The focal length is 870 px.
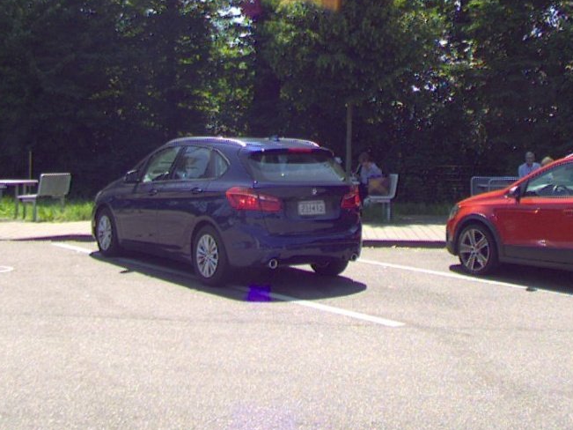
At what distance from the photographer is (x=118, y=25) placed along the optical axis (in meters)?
29.9

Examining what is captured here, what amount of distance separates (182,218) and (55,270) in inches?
63.9

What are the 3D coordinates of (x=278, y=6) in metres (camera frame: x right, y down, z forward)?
(-0.17, -4.11, 17.64)

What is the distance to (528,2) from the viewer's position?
25233 millimetres

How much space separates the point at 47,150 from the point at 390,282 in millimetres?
20572

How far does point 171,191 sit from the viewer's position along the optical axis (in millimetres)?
10014

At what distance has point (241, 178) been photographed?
904 centimetres

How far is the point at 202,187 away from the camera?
30.8 feet

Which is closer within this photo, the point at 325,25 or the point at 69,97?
the point at 325,25

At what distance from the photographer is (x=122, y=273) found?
392 inches

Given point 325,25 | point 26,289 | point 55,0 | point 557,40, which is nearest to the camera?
point 26,289

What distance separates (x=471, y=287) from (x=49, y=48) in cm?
1992

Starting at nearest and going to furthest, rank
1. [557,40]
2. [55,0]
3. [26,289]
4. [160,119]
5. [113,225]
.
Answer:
1. [26,289]
2. [113,225]
3. [557,40]
4. [55,0]
5. [160,119]

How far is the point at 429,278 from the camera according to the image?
33.0 ft

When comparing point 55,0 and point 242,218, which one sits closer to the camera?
point 242,218

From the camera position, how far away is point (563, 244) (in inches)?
375

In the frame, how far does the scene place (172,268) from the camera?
10.5m

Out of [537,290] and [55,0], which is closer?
[537,290]

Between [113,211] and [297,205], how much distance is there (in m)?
3.23

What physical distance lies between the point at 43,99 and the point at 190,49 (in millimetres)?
4832

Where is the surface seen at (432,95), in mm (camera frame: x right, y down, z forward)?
(4133, -3286, 24919)

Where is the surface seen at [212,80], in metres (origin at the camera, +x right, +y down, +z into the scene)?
(-2.32, -4.04, 26.94)

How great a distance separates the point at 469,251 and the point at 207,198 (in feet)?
11.0
